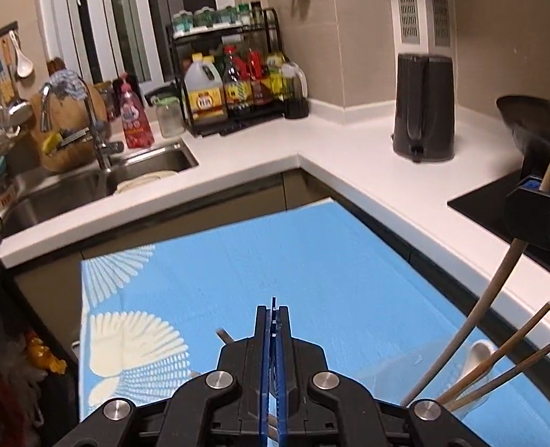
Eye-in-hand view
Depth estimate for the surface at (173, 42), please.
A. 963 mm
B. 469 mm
A.

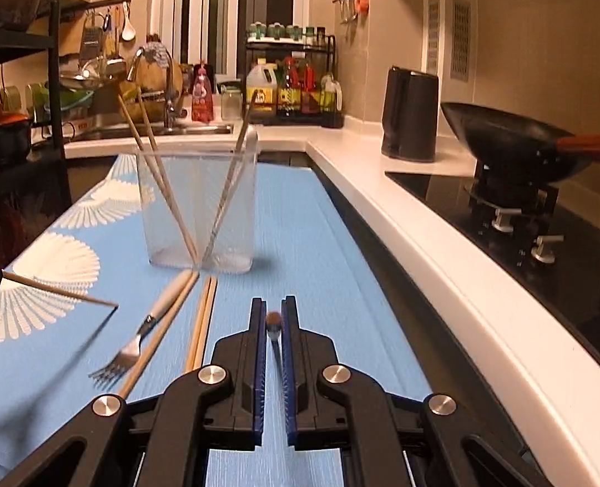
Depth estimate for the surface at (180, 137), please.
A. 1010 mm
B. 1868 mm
A.

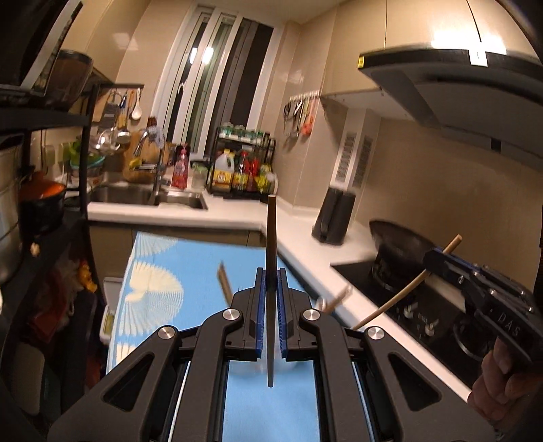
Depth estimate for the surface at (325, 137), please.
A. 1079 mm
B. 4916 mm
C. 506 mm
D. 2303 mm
A.

